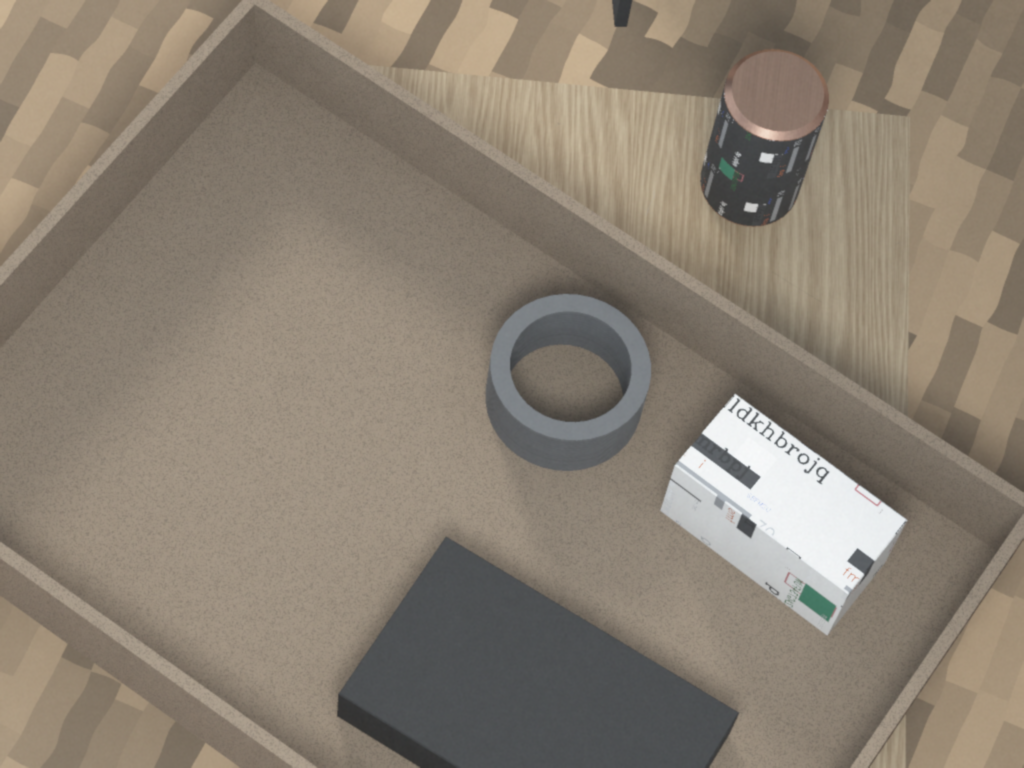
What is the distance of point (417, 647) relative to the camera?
5.542 ft

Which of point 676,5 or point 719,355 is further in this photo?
point 676,5

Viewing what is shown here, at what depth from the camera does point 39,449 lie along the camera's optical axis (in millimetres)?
1771

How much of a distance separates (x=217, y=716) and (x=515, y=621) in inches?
7.43

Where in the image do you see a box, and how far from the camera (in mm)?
[519, 683], 1684 mm

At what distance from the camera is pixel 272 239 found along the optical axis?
1.844m

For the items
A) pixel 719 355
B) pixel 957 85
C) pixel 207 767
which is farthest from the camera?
pixel 957 85

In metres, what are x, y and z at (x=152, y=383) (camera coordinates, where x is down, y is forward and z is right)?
(0.000, 1.795, -0.226)

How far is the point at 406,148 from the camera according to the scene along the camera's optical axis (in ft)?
6.103

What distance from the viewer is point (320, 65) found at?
72.58 inches

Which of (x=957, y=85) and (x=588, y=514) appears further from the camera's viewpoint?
(x=957, y=85)

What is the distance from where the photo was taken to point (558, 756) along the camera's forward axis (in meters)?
1.667

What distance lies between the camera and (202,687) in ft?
5.375

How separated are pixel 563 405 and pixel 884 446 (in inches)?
8.02

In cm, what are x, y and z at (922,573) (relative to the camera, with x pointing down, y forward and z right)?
(11.8, 178.0, 25.6)

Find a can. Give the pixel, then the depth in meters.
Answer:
(763,137), 1.770 meters

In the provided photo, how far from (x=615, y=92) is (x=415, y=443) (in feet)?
0.961

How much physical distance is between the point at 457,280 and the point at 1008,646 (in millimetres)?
419

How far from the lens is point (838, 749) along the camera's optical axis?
5.665ft
